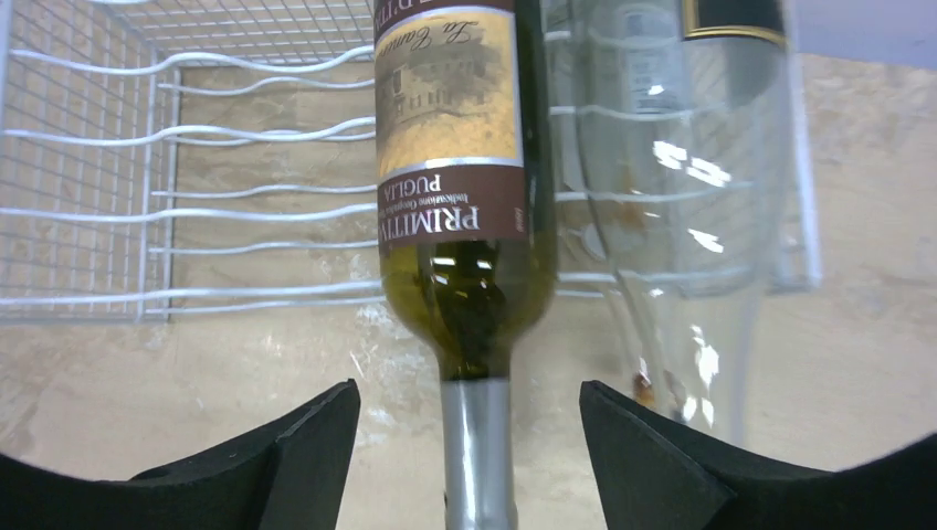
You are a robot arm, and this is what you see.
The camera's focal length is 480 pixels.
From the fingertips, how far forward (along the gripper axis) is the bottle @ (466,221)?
0.050 m

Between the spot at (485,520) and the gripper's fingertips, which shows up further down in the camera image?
the spot at (485,520)

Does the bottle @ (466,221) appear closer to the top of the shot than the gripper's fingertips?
yes

